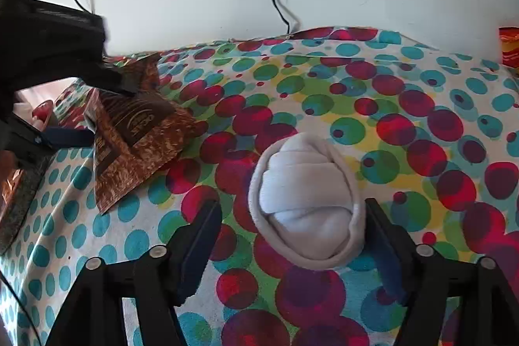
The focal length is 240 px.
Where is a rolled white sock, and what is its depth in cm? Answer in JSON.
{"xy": [307, 200], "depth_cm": 10.2}
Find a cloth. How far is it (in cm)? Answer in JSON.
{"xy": [426, 130], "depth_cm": 15.0}
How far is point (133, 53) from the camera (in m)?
0.35
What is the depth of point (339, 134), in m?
0.16
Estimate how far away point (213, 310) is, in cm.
10.1
